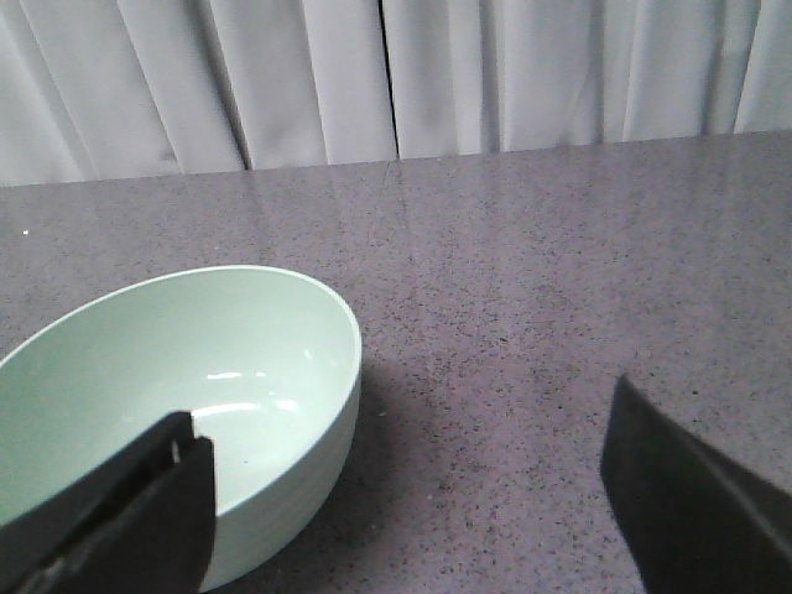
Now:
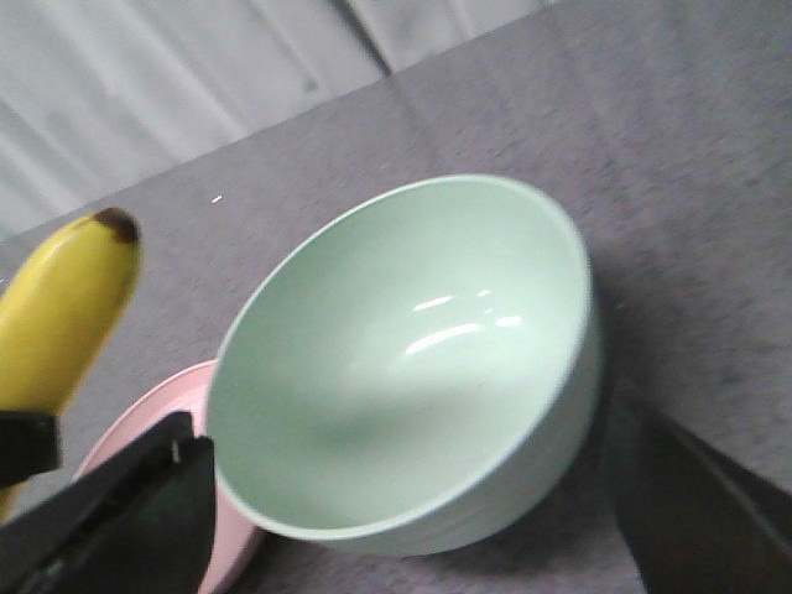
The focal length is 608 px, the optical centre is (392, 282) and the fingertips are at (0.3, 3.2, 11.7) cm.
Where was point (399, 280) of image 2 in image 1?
[200, 347]
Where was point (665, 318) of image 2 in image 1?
[411, 431]
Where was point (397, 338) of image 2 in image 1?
[180, 401]
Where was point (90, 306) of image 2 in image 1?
out of view
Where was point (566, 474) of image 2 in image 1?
[286, 546]
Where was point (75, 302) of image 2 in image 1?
out of view
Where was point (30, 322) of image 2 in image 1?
out of view
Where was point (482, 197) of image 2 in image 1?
[298, 290]
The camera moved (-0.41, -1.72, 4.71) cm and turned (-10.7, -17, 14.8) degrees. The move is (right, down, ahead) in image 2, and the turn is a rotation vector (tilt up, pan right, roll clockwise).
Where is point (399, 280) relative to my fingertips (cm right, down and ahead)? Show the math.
Match in image 1: (200, 347)
Lens distortion: small
Corrected for the turn = (200, 347) rotated by (10.7, 17, -14.8) degrees = (393, 255)
Disparity in y = 255 - 280 = -25 px
Pixels from centre = 255 - 282 = -27 px
Depth = (focal length * move down - pixels from centre * move ahead) / disparity = (608 * (-1.72) - (-27) * 4.71) / (-25) = (-1045.76 - (-127.17)) / (-25) = -918.59 / (-25) = 36.7 cm
Right of the camera = (x - centre x) * depth / focal length = (399 - 392) * 36.7 / 608 = 0.4 cm
Down from the camera = (y - centre y) * depth / focal length = (280 - 282) * 36.7 / 608 = -0.1 cm
From the fingertips = (right, down, depth) - fingertips = (0.4, -0.1, 36.7) - (0.3, 3.2, 11.7) = (0.1, -3.3, 25.0) cm
Between the fingers? no
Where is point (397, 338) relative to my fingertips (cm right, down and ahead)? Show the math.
Match in image 1: (180, 401)
Lens distortion: small
Corrected for the turn = (180, 401) rotated by (10.7, 17, -14.8) degrees = (390, 307)
Disparity in y = 307 - 338 = -31 px
Pixels from centre = 307 - 282 = 25 px
Depth = (focal length * move down - pixels from centre * move ahead) / disparity = (608 * (-1.72) - 25 * 4.71) / (-31) = (-1045.76 - 117.75) / (-31) = -1163.51 / (-31) = 37.5 cm
Right of the camera = (x - centre x) * depth / focal length = (397 - 392) * 37.5 / 608 = 0.3 cm
Down from the camera = (y - centre y) * depth / focal length = (338 - 282) * 37.5 / 608 = 3.5 cm
From the fingertips = (right, down, depth) - fingertips = (0.3, 3.5, 37.5) - (0.3, 3.2, 11.7) = (0.0, 0.3, 25.8) cm
Between the fingers? no
